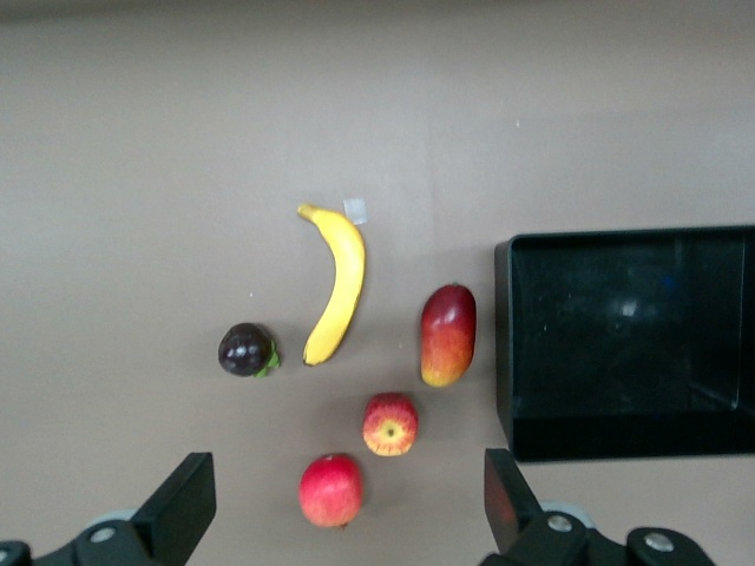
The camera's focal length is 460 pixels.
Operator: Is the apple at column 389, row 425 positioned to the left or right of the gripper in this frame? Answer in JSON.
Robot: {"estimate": "right"}
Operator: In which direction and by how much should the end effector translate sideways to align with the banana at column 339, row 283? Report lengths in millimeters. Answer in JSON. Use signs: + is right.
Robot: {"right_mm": -38}
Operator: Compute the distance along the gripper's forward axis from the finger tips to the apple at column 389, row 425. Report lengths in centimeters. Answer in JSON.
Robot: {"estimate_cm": 34}
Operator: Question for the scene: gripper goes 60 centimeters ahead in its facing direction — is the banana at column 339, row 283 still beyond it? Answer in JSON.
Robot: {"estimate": false}
